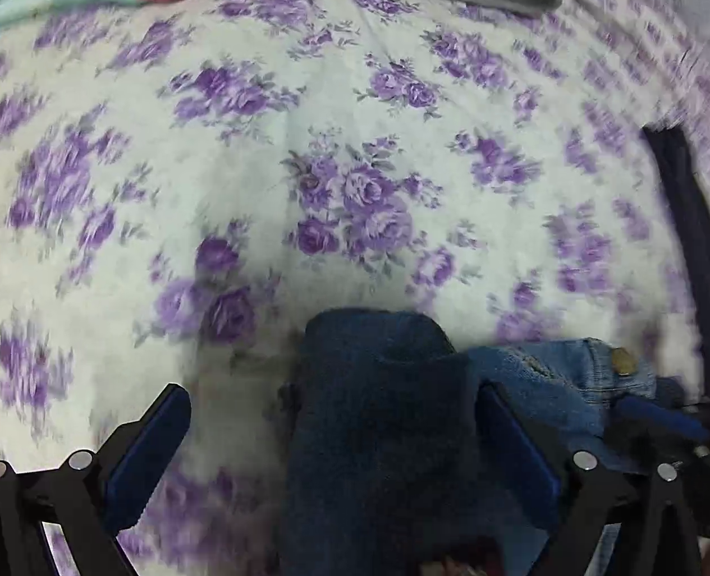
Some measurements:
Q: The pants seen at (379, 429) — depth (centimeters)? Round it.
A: Around 12 centimeters.
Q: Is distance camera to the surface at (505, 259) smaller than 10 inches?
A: Yes.
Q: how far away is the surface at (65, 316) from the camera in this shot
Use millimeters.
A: Around 108 millimeters.
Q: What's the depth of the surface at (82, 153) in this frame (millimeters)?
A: Around 120 millimeters.
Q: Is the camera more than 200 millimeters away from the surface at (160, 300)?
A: No.
